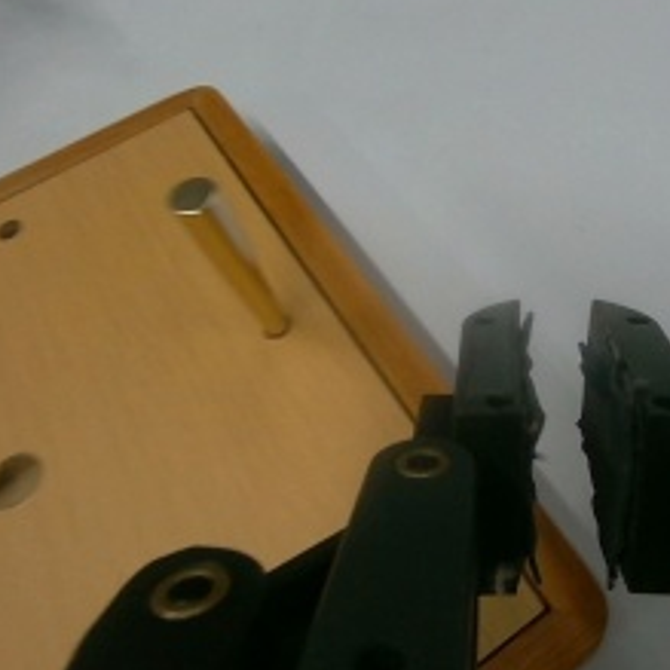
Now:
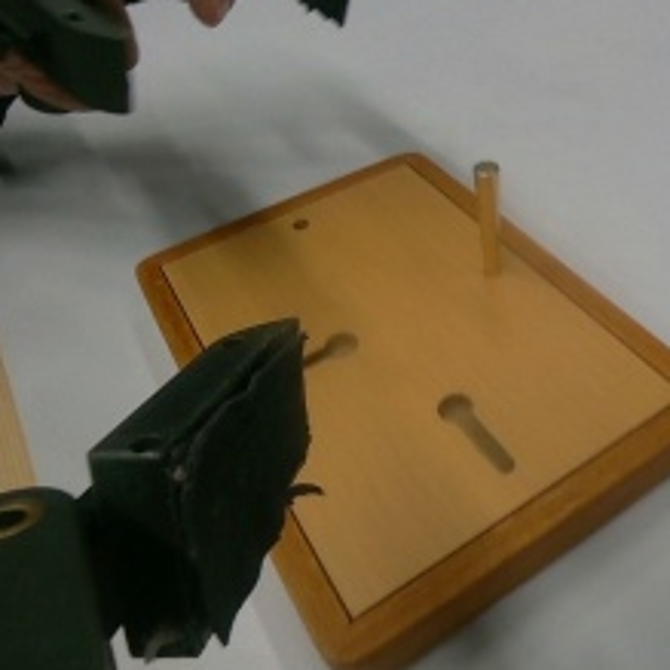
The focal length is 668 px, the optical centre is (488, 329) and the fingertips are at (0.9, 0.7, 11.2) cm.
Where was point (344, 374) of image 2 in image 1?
[3, 537]
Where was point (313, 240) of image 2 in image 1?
[21, 261]
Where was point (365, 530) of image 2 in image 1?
out of view
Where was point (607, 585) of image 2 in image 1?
out of view
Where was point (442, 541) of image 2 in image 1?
out of view
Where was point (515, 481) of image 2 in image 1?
out of view
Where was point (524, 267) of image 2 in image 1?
[328, 317]
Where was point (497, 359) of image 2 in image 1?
[251, 513]
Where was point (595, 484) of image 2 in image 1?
out of view
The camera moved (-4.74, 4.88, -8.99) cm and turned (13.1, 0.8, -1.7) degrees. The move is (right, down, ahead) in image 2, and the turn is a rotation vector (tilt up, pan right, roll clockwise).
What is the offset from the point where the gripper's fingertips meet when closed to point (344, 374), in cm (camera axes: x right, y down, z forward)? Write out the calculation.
In image 1: (3, 537)
Lens distortion: small
With the camera's turn undone = (3, 537) rotated by (-13.1, -0.8, 1.7) degrees = (-73, 707)
Disparity in x = -73 - 344 = -417 px
Pixels from centre = -73 - 488 = -561 px
Depth = (focal length * move right - pixels from centre * move ahead) / disparity = (668 * (-4.74) - (-561) * (-8.99)) / (-417) = (-3166.32 - 5043.39) / (-417) = -8209.71 / (-417) = 19.7 cm
Right of the camera = (x - centre x) * depth / focal length = (344 - 488) * 19.7 / 668 = -4.2 cm
Down from the camera = (y - centre y) * depth / focal length = (374 - 329) * 19.7 / 668 = 1.3 cm
Offset = (right, down, depth) - fingertips = (-4.2, 1.3, 19.7) - (0.9, 0.7, 11.2) = (-5.1, 0.6, 8.5) cm
Is that point where the fingertips would close? no
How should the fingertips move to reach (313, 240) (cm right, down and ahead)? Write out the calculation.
In image 1: (21, 261)
Lens distortion: small
With the camera's turn undone = (21, 261) rotated by (-13.1, -0.8, 1.7) degrees = (7, 400)
Disparity in x = 7 - 313 = -306 px
Pixels from centre = 7 - 488 = -481 px
Depth = (focal length * move right - pixels from centre * move ahead) / disparity = (668 * (-4.74) - (-481) * (-8.99)) / (-306) = (-3166.32 - 4324.19) / (-306) = -7490.51 / (-306) = 24.5 cm
Right of the camera = (x - centre x) * depth / focal length = (313 - 488) * 24.5 / 668 = -6.4 cm
Down from the camera = (y - centre y) * depth / focal length = (240 - 329) * 24.5 / 668 = -3.3 cm
Offset = (right, down, depth) - fingertips = (-6.4, -3.3, 24.5) - (0.9, 0.7, 11.2) = (-7.3, -4.0, 13.3) cm
Is that point where the fingertips would close? no
